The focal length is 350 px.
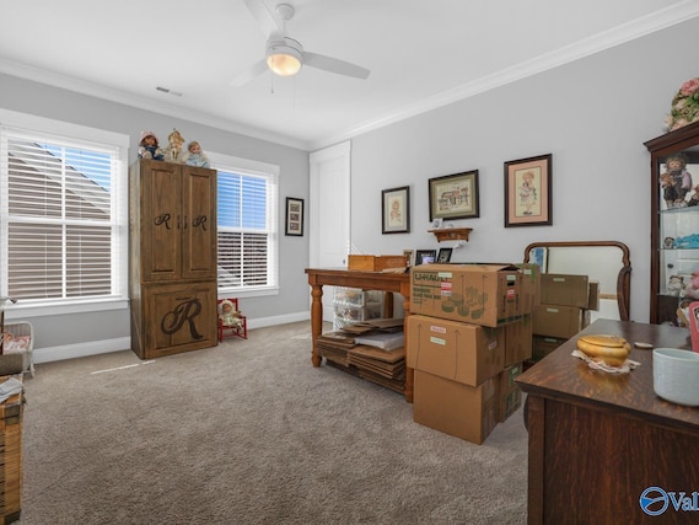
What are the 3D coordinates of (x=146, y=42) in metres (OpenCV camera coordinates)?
(-1.67, -1.81, 2.94)

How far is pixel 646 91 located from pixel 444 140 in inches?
68.9

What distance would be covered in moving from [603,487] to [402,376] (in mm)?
1816

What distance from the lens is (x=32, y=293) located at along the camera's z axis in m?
3.48

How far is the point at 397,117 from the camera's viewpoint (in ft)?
14.4

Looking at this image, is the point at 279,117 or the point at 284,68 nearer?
the point at 284,68

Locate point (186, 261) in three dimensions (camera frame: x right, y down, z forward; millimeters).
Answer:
(-1783, -14, 3892)

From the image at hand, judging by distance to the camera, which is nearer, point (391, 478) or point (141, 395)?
point (391, 478)

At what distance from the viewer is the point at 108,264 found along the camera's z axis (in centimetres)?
392

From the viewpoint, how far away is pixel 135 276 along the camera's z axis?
3777mm

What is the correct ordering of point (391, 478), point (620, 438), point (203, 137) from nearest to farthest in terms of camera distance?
point (620, 438)
point (391, 478)
point (203, 137)

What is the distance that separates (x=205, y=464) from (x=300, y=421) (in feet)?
2.03

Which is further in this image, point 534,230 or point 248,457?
point 534,230

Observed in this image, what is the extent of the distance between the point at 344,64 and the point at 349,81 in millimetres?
1176

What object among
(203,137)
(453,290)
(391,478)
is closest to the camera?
(391,478)

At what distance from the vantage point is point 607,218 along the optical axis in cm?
287

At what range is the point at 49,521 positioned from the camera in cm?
142

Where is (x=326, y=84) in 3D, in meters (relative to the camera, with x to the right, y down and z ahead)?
(-0.24, -1.83, 3.64)

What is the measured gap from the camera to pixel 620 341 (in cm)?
106

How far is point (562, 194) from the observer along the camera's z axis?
3.12 meters

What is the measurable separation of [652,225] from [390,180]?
2.71 metres

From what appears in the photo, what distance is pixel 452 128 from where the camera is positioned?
12.7ft

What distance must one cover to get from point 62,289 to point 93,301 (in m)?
0.30
